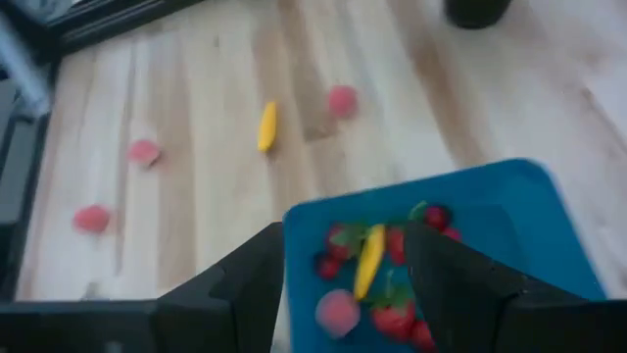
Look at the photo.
### Judging by the image, which way, down or up, should the smooth pink ball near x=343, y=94 go to reach the small round pink toy fruit near x=338, y=308?
down

### Does the width of the small round pink toy fruit near x=338, y=308 exceed 6.9 cm?
no

### Would the robot find the smooth pink ball narrow enough for its fingers, which open to 4.8 cm?
yes

